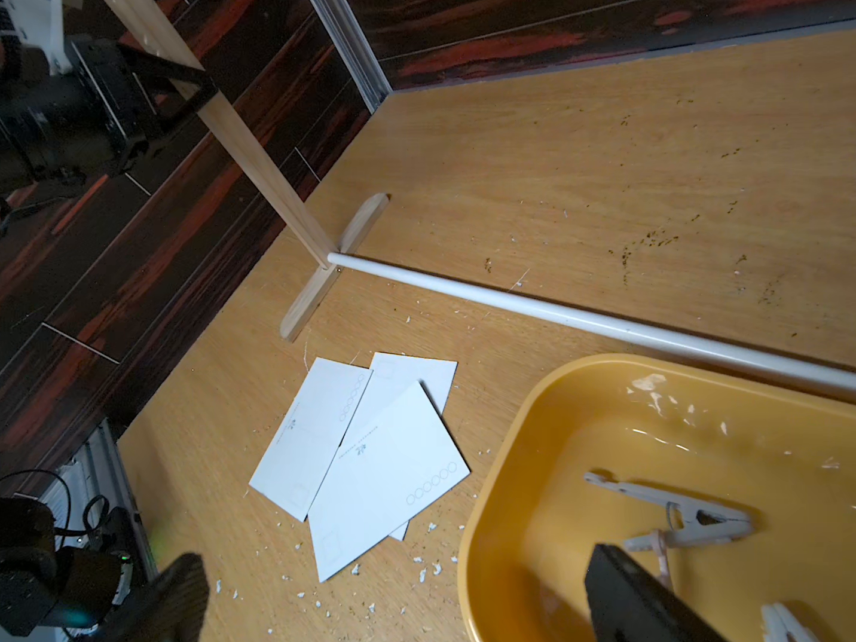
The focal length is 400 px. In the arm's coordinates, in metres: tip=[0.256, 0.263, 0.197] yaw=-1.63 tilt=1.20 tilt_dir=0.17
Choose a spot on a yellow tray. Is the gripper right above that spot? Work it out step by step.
Yellow tray: pixel (492, 484)
Going straight down, the gripper lands at: (559, 640)
Error right in the picture ~ -0.008 m
Error up in the picture ~ 0.062 m
Picture right, in the arm's axes = (cos(yaw), sin(yaw)) = (cos(-1.63), sin(-1.63)) = (-0.059, -0.998)
Picture up, in the arm's axes = (-sin(yaw), cos(yaw)) = (0.998, -0.059)
Move = error right * picture right + error up * picture up = -0.008 * (-0.059, -0.998) + 0.062 * (0.998, -0.059) = (0.062, 0.004) m
New position = tip + move = (0.256, 0.263) + (0.062, 0.004) = (0.318, 0.267) m
Length of the move = sqrt(0.062**2 + 0.004**2) = 0.062 m
Lined up (within 0.02 m)? 0.062 >= 0.02, so no
